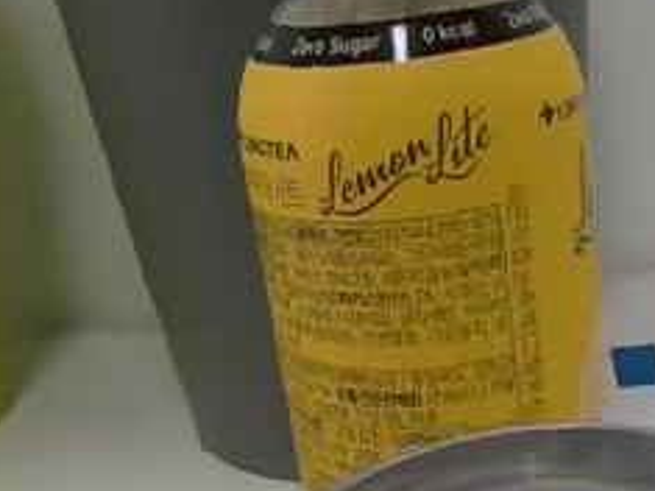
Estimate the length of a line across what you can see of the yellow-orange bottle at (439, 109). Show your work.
Physical span ≈ 5.9 cm
Endpoints: (242, 146), (579, 84)
Apparent span = √((579 - 242)² + (146 - 84)²) = 343 px
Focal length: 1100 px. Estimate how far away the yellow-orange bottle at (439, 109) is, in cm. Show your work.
Distance from the camera = focal length · physical span / apparent span = 1100 · 5.9 / 343 = 18.9 cm
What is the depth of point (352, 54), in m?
0.175
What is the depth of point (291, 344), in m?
0.199
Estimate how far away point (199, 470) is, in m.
0.399
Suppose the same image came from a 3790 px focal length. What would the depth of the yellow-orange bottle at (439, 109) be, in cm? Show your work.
Distance from the camera = focal length · physical span / apparent span = 3790 · 5.9 / 343 = 65.2 cm
